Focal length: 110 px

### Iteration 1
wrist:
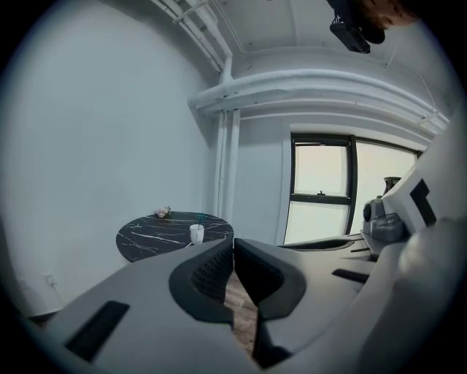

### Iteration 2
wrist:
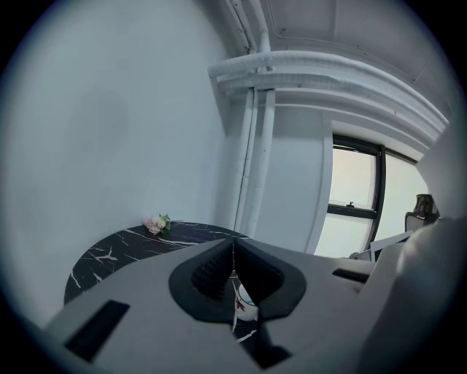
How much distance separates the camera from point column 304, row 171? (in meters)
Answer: 0.99 m
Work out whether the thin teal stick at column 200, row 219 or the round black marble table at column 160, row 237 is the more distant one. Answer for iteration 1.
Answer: the thin teal stick
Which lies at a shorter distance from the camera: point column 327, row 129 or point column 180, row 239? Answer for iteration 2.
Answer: point column 180, row 239
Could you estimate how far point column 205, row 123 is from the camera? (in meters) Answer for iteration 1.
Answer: 1.56 m
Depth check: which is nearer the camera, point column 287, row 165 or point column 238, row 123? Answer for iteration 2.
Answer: point column 287, row 165
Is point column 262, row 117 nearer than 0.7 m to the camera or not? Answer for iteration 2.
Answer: nope
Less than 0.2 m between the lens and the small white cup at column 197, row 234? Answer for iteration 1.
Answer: nope
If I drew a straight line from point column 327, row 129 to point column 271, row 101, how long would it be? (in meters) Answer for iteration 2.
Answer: 0.67 m
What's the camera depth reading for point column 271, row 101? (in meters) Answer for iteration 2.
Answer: 0.90 m
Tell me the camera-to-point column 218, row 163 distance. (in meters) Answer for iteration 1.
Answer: 1.38 m
